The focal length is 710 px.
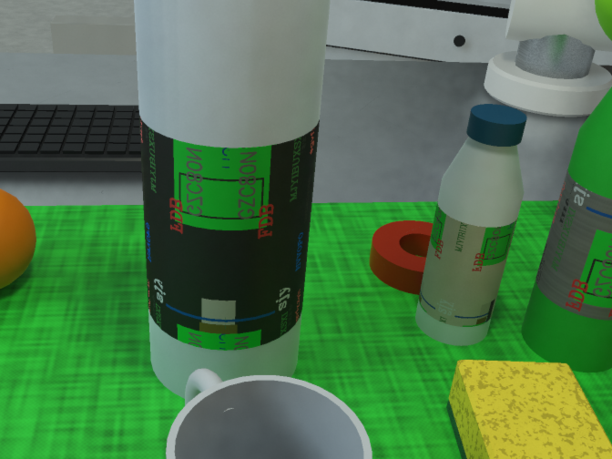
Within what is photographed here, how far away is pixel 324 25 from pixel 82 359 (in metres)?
0.238

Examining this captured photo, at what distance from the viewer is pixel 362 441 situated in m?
0.262

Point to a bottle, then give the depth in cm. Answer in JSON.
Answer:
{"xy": [473, 229], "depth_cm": 40.9}

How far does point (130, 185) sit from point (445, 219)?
0.975 ft

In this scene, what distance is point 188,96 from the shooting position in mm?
301

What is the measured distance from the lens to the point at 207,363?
374 mm

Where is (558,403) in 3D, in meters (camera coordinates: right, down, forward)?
(0.126, 0.087, 0.362)

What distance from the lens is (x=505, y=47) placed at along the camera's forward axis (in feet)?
5.678

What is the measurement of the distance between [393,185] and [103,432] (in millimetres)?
359

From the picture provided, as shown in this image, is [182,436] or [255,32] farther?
[255,32]

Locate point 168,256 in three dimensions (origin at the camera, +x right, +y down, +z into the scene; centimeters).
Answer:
(-6.8, 1.3, 34.9)

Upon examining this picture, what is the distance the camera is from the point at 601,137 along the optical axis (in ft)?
1.250

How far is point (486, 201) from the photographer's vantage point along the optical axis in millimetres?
400

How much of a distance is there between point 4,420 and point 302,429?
0.571 feet

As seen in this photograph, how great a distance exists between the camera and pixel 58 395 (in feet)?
1.265

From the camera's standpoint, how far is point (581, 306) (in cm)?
41.8
